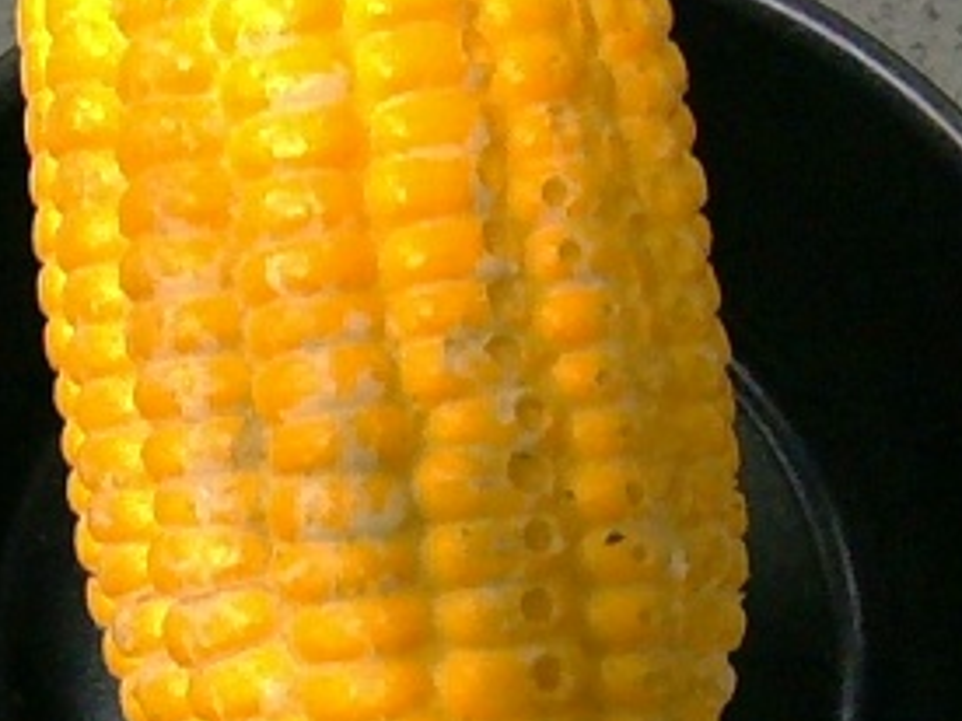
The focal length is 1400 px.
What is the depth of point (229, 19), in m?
0.084
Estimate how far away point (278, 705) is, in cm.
8.6
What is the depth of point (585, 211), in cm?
8.5
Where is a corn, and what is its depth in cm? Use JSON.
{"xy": [383, 313], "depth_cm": 8.3}
